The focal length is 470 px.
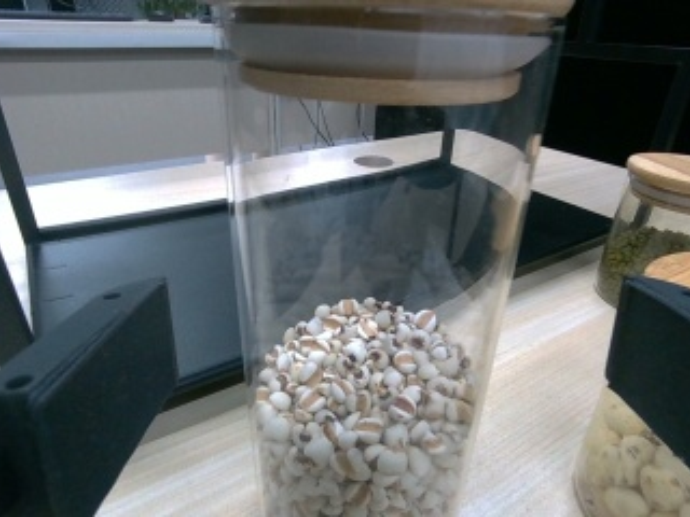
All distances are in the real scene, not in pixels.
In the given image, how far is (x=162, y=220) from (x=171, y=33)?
1601 mm

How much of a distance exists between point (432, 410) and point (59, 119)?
1.848 meters

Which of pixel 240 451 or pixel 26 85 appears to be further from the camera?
pixel 26 85

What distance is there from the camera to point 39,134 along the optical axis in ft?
5.166

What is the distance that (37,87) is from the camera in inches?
59.98

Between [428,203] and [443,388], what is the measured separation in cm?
4.2

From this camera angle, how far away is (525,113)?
0.079 meters

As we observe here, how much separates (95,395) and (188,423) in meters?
0.139

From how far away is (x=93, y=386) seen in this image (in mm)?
66

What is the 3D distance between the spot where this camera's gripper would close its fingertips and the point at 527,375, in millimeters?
143

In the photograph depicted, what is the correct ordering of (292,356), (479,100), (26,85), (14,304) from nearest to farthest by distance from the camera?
(479,100) < (292,356) < (14,304) < (26,85)

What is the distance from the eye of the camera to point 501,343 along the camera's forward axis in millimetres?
247

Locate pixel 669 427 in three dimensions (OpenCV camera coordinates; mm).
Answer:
(55, 29, 78)

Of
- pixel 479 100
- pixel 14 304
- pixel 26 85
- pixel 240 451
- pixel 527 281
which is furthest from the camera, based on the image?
pixel 26 85

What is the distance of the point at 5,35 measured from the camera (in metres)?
1.460

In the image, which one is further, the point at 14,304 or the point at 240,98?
the point at 14,304

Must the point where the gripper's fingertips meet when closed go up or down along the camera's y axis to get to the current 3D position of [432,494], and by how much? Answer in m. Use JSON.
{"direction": "down", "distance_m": 0.049}

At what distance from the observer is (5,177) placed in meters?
0.311

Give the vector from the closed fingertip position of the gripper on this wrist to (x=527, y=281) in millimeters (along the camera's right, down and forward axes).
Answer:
(111, 8, 199)

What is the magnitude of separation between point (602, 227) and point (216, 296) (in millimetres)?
300

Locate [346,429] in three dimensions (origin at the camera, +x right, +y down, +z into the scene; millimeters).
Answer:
(0, 36, 99)

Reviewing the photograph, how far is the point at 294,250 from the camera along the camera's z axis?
8.6cm

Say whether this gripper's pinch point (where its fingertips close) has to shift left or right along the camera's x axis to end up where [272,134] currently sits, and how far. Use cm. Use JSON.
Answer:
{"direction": "left", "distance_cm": 2.4}

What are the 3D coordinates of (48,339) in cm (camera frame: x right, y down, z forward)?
(-4.3, 1.2, 6.8)

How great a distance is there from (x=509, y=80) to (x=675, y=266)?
0.103m

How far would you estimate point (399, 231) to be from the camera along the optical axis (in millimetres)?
81
